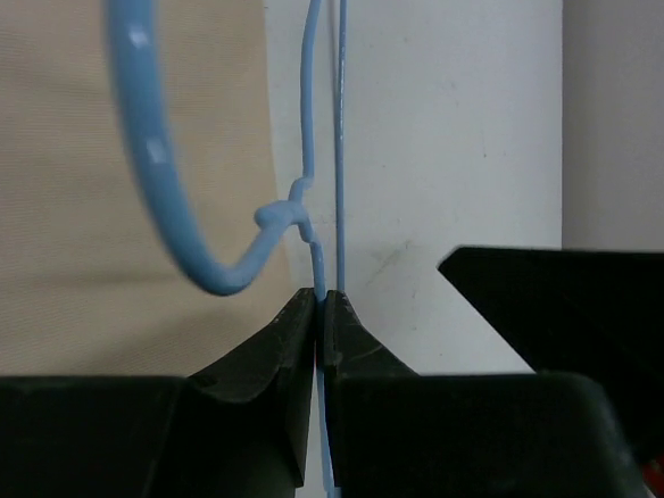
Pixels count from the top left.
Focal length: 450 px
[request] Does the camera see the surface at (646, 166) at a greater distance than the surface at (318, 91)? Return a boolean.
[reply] true
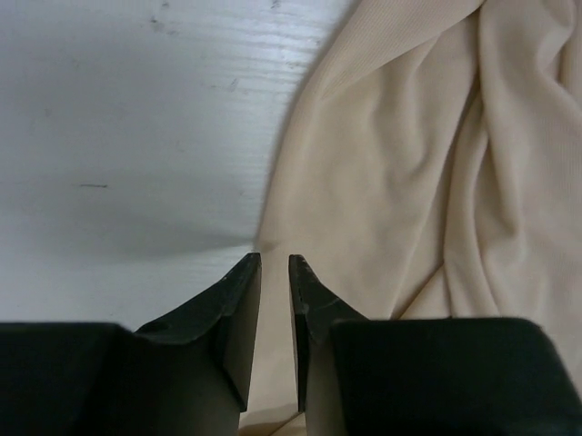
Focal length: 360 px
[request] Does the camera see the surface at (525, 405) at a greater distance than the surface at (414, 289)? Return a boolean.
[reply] false
